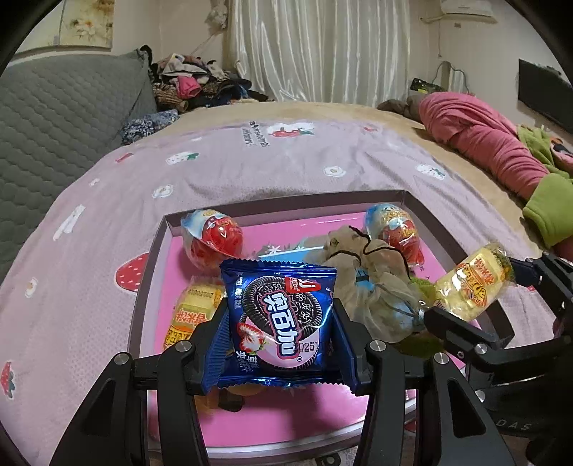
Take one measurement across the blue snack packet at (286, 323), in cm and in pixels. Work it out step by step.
Real size ≈ 4.9 cm
Opposite edges: (229, 323), (331, 323)
Apparent size = 331 - 229 = 102 px
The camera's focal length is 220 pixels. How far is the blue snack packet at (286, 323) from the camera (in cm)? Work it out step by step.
Distance from the camera = focal length * real size / apparent size = 220 * 4.9 / 102 = 10.6 cm
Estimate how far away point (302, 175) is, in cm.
31.9
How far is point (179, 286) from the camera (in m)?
0.19
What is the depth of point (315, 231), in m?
0.24
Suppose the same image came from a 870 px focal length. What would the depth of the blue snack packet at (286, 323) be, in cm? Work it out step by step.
Distance from the camera = focal length * real size / apparent size = 870 * 4.9 / 102 = 41.8 cm
